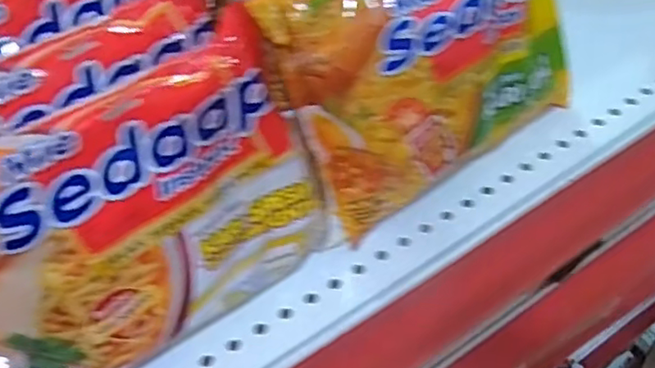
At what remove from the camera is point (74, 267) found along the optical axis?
22.9 cm

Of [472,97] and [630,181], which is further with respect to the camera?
[630,181]

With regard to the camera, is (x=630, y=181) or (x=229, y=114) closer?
(x=229, y=114)

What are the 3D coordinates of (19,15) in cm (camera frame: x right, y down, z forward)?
(-12.0, -6.7, 26.4)

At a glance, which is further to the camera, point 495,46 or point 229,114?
point 495,46

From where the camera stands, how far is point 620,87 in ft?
1.055

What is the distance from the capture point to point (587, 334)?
625 mm

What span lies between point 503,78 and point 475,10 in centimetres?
4.2

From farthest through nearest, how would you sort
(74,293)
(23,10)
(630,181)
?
(630,181) > (23,10) > (74,293)

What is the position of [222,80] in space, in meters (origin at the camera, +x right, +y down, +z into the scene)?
(-0.037, -0.037, 0.229)

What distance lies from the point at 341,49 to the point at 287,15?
0.97 inches

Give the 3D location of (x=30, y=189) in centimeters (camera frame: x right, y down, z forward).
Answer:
(-9.6, 0.2, 21.6)

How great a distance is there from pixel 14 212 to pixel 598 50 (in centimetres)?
29.8

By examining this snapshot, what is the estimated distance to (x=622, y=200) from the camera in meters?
0.308

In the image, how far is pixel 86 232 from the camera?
22.5cm

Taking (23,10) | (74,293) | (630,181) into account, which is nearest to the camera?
(74,293)

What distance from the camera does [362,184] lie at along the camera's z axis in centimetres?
28.0

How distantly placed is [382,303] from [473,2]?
0.447 feet

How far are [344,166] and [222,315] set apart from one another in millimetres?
82

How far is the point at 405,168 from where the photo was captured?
273mm

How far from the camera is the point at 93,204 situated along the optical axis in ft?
0.734

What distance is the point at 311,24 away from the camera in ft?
0.816

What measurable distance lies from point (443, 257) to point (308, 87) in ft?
0.322
